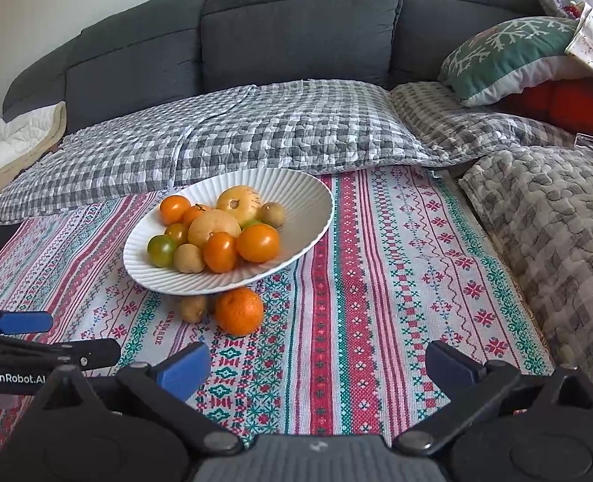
1. Work out whether the green cushion located at column 512, row 54 or the kiwi located at column 193, row 308 is the more distant one.
green cushion
2. What is the depth value of the point at column 298, row 50, in mm? Digits only.
804
3. How much distance lies between the point at column 185, row 119 and the green cushion located at column 512, row 54, point to point, in mm? Digits only.
598
